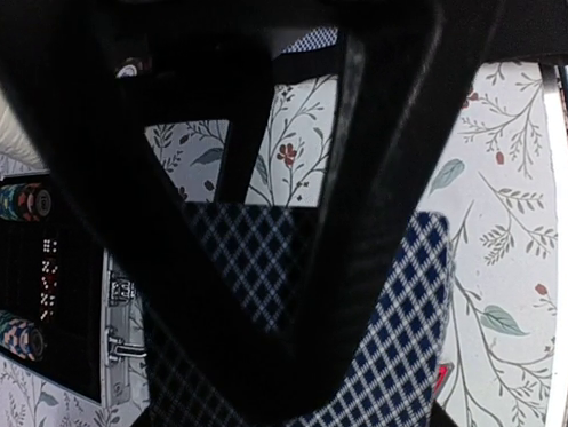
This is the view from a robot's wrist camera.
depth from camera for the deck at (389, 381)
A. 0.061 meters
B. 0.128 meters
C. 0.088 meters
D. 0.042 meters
A
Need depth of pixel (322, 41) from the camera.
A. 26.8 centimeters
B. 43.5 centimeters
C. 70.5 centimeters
A
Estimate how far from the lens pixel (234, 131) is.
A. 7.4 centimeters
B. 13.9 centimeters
B
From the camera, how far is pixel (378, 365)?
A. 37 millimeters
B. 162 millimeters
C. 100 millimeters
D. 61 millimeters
D
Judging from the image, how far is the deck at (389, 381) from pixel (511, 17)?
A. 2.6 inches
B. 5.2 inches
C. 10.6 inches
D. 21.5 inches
C
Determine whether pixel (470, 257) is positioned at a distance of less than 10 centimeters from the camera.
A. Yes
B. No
B
